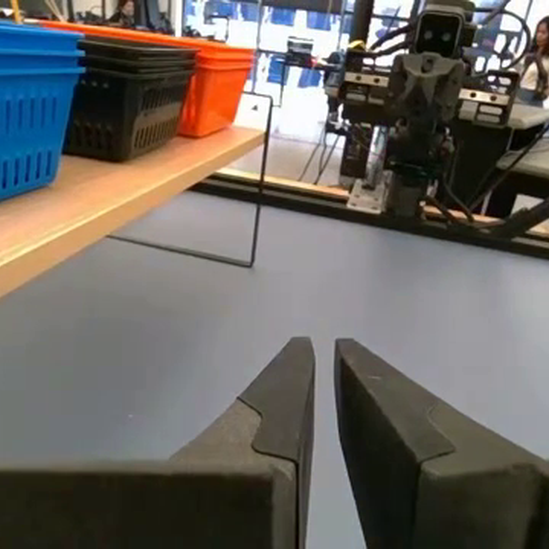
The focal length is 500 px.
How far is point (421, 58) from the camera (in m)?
0.498
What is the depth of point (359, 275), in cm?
56.9
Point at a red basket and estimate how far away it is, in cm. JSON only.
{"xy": [226, 61], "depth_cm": 38.9}
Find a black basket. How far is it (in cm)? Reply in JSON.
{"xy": [124, 121], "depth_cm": 29.1}
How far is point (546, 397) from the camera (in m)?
0.392
